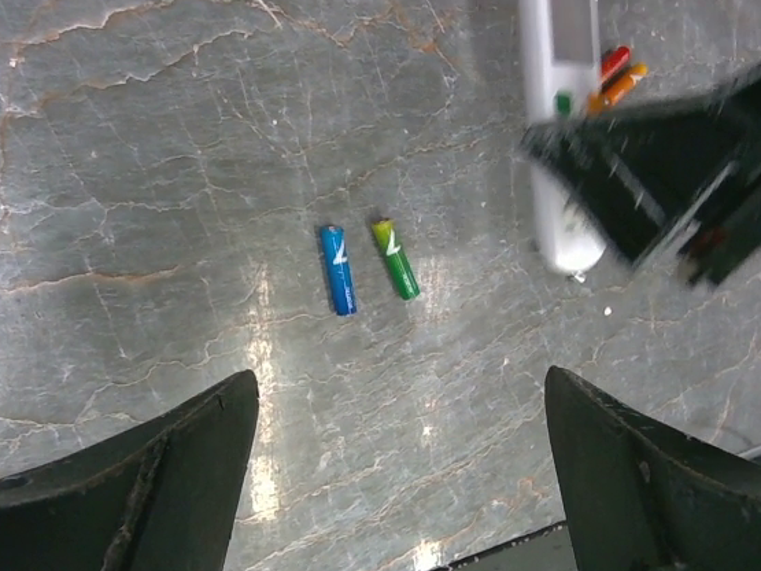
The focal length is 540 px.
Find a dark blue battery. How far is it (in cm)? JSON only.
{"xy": [333, 235], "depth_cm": 25.0}
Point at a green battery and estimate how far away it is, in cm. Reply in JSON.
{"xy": [385, 232], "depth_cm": 26.5}
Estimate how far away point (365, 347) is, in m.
0.277
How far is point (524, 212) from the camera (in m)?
0.324
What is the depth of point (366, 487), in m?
0.289
